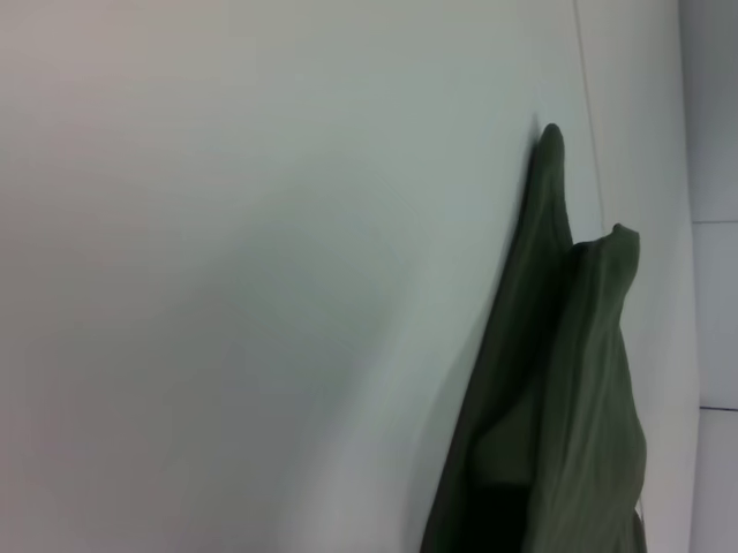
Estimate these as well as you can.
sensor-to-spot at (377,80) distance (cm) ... 17.4
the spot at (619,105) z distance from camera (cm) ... 48.8
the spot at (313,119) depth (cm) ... 14.7
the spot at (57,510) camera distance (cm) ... 9.2
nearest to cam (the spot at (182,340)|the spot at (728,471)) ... spot at (182,340)
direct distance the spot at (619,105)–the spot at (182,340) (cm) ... 44.8
